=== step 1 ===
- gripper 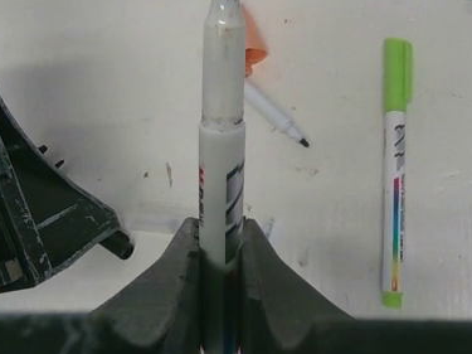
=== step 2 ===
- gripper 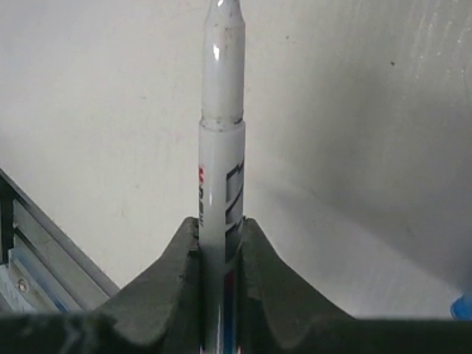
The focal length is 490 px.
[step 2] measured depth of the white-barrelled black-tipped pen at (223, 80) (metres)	0.094
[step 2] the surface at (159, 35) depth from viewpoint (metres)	0.196
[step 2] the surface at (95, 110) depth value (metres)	0.240
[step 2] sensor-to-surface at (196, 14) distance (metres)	0.178
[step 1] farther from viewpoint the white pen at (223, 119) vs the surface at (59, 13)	surface at (59, 13)
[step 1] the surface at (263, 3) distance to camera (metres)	0.304
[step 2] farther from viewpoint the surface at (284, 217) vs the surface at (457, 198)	surface at (284, 217)
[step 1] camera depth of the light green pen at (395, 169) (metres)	0.251
